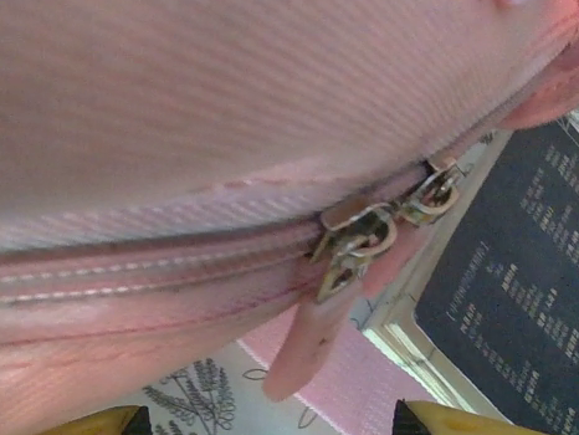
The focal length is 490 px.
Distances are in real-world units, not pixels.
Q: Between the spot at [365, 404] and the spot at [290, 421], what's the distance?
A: Approximately 0.9 in
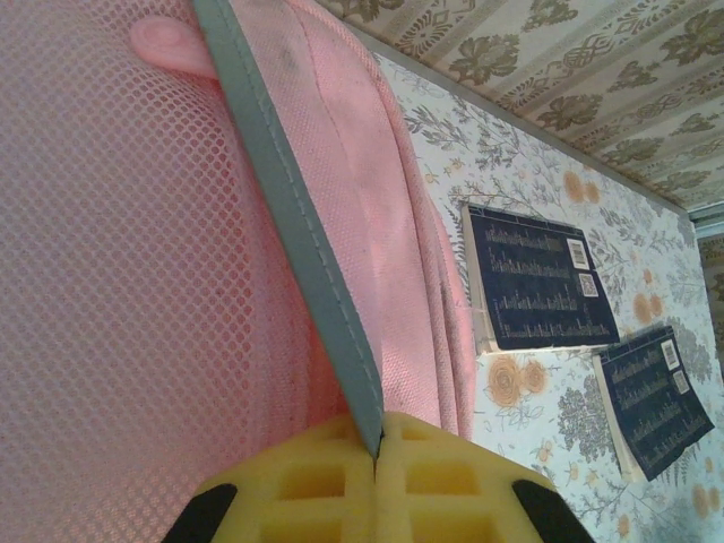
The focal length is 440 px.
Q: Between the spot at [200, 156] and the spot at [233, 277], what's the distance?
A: Approximately 1.2 in
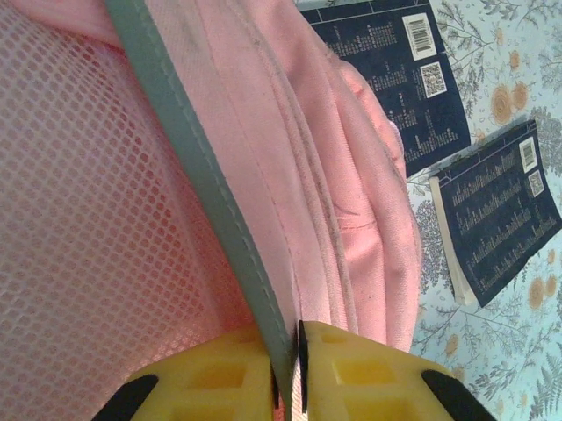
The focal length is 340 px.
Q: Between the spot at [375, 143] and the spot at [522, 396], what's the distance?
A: Approximately 17.4 in
